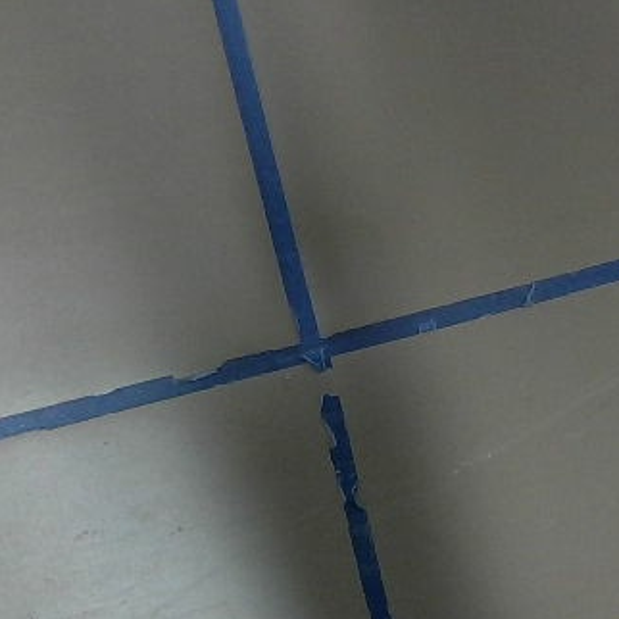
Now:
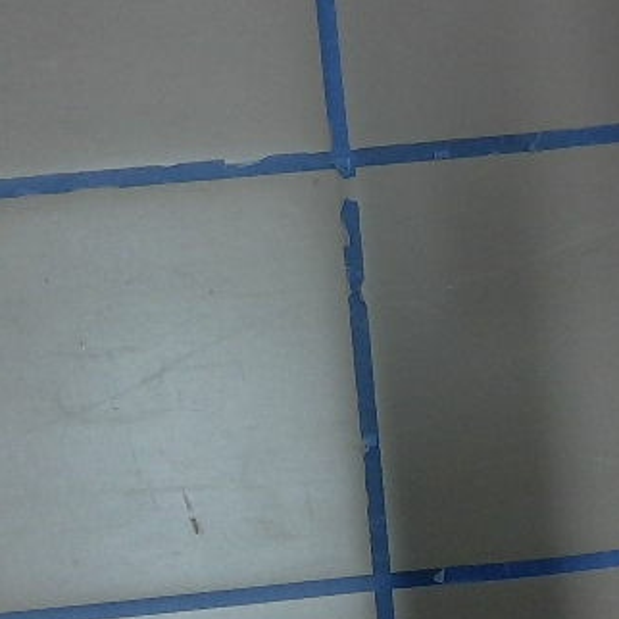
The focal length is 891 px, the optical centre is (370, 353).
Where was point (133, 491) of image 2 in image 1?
out of view
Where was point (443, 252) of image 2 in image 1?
[443, 435]
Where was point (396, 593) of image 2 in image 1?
out of view
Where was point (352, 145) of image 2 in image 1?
[323, 332]
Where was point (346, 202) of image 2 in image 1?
[326, 399]
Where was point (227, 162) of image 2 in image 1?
[178, 377]
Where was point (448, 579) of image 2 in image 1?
out of view
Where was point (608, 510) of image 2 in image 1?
out of view
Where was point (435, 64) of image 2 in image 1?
[405, 225]
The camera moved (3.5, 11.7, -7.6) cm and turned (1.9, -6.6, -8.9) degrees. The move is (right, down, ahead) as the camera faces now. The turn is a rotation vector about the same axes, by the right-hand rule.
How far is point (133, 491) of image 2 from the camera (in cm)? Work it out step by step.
Same point in image 1: out of view, so can't triangulate
Depth by eye ≈ 50.1 cm
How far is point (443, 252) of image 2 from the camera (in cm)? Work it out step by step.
Same point in image 1: (443, 435)
Lens distortion: small
Corrected for the turn = (443, 435) rotated by (-1.9, 6.6, 8.9) degrees = (532, 485)
Disparity in y = 485 - 252 = 233 px
Pixels from centre = 485 - 353 = 132 px
Depth = (focal length * move down - pixels from centre * move ahead) / disparity = (891 * 11.7 - 132 * (-7.6)) / 233 = (10424.7 - (-1003.2)) / 233 = 11427.9 / 233 = 49.0 cm
